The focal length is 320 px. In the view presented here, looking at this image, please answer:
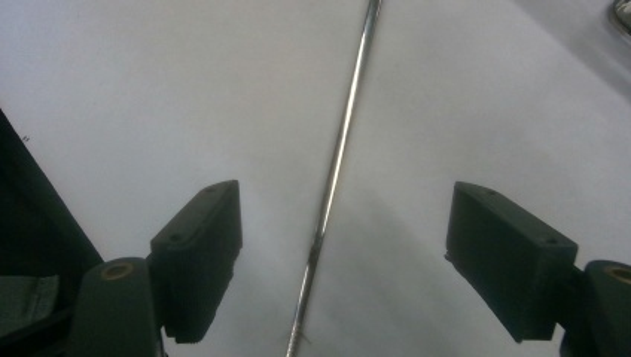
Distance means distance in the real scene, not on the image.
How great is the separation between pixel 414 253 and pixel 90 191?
14.3 centimetres

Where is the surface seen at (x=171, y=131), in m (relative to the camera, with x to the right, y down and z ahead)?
(-0.065, -0.021, 0.146)

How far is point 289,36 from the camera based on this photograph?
154 millimetres

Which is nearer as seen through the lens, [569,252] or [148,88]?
[569,252]

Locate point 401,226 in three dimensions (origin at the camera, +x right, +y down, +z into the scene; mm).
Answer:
(36, 20, 136)

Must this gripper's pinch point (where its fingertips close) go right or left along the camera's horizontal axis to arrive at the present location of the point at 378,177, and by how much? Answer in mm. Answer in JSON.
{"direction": "right", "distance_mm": 19}

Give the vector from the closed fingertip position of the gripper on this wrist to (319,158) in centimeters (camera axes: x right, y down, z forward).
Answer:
(-0.7, -1.5, 3.0)

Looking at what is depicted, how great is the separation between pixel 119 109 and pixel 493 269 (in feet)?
0.528

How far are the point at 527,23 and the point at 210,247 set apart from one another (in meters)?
0.171

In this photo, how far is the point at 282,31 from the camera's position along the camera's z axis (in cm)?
15.4

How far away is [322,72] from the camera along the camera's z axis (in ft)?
0.492

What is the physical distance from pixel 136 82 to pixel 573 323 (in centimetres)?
17.7

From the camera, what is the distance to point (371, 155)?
142 millimetres

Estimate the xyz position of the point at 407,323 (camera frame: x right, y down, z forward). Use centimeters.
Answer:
(3.7, 5.8, 12.9)

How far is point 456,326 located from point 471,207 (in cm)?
6.8

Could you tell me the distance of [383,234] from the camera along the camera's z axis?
13.6 centimetres

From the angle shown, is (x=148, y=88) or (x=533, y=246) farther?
(x=148, y=88)

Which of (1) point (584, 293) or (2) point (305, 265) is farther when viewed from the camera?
(2) point (305, 265)

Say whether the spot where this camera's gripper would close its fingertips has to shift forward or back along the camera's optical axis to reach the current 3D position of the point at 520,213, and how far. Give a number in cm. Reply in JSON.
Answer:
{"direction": "back", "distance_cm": 3.6}

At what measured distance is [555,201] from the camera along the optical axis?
136 mm

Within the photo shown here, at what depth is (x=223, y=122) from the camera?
14.7cm

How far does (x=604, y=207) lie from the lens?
13.5cm

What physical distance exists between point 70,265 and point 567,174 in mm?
266

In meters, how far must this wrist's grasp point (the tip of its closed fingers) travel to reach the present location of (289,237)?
0.036

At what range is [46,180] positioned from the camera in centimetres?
14.7
